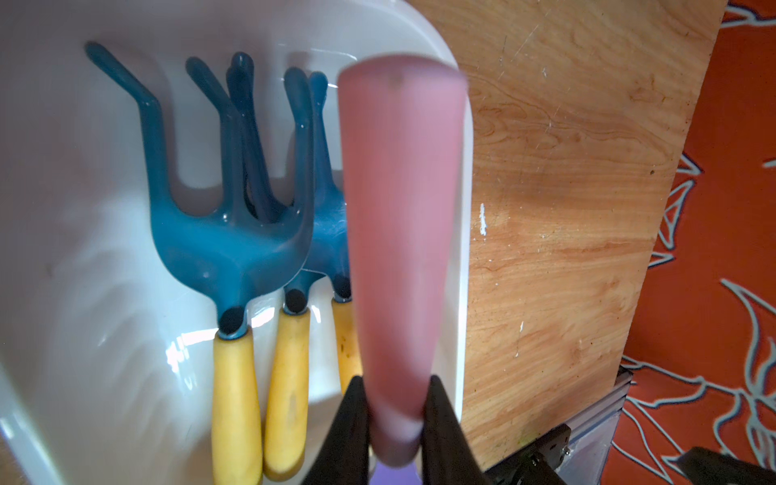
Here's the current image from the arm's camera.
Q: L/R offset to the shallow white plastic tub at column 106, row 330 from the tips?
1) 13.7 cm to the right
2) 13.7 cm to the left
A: 2
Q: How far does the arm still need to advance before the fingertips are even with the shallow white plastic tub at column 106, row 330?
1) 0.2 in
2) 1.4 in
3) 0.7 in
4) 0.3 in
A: 2
